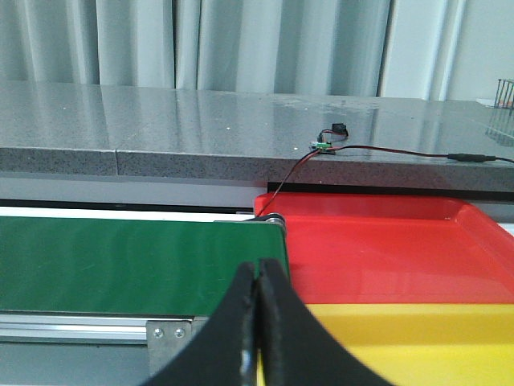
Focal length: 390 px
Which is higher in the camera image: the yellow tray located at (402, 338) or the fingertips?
the fingertips
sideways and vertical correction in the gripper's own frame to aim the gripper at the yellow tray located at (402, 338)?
right 5.1 inches, then down 7.3 inches
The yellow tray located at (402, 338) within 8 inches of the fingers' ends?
no
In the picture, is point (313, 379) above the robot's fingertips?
no
